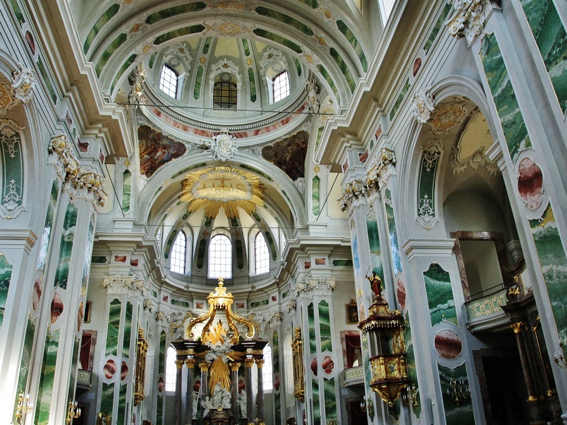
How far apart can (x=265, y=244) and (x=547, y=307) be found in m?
22.0

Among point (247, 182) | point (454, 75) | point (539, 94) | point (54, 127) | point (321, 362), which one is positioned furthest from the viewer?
point (247, 182)

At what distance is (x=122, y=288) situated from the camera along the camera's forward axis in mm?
17525

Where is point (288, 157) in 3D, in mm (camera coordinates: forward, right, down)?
(20596, 202, -2217)

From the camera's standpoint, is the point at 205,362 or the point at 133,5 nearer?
the point at 133,5

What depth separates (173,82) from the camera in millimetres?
20829

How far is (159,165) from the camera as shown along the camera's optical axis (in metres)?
20.2

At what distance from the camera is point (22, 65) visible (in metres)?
8.28

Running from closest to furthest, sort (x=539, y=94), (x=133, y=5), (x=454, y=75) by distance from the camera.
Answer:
(x=539, y=94) → (x=454, y=75) → (x=133, y=5)

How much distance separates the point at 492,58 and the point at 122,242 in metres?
14.7

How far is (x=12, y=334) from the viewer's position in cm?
812

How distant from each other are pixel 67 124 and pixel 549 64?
895 centimetres

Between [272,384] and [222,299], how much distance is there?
4.97 m

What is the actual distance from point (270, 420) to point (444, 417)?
16.2 metres

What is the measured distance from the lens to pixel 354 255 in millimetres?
12442

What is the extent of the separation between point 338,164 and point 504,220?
14.4ft

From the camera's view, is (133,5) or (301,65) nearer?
(133,5)

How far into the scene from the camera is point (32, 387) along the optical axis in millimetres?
8830

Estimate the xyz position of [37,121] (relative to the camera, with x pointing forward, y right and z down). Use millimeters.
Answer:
(9142, -4447, -1642)

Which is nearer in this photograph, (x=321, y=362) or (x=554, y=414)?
(x=554, y=414)

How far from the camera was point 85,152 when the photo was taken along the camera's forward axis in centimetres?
1169

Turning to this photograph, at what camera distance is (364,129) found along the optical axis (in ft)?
41.0

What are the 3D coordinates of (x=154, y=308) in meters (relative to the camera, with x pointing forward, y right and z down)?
(23.09, -5.86, 4.37)
